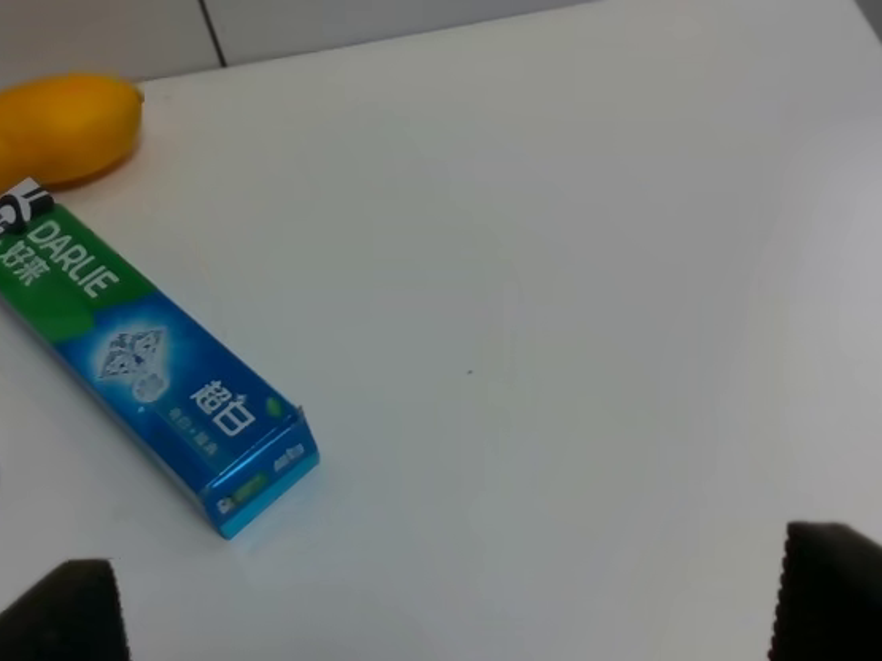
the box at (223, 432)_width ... 6cm
